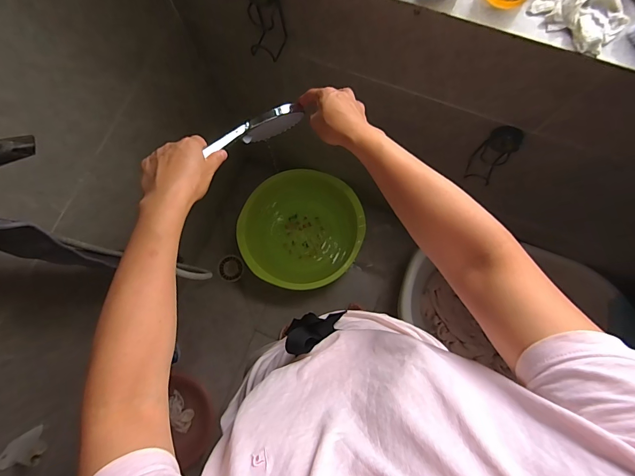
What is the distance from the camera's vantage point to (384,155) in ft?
1.269

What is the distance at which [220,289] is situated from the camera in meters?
1.359

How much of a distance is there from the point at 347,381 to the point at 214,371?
1.079 meters

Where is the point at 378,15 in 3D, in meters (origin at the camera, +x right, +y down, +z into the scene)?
(0.099, -0.365, 0.561)

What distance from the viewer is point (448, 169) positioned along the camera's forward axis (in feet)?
2.821

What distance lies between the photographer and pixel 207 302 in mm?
1339

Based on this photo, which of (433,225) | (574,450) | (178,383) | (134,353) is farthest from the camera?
(178,383)

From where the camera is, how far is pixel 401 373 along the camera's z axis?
30.0 centimetres

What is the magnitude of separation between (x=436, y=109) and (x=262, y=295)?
0.936m

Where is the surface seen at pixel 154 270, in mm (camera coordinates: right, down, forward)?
(-155, 31, 320)

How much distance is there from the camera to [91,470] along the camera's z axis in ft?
0.794

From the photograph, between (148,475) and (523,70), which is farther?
(523,70)

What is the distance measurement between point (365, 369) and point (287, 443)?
11.5cm

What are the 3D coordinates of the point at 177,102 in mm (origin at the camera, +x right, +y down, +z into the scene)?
(-361, -349, 862)

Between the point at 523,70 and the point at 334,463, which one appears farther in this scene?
the point at 523,70

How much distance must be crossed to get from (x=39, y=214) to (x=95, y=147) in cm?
16.7

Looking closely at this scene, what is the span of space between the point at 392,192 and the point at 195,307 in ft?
3.716

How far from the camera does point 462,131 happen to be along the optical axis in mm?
773

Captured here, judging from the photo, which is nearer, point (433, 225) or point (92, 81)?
point (433, 225)

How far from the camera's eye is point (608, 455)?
0.190m

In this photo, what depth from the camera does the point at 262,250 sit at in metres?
1.334

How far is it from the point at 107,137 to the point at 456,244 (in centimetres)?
70.2

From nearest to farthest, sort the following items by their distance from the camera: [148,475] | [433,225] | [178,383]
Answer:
[148,475] < [433,225] < [178,383]
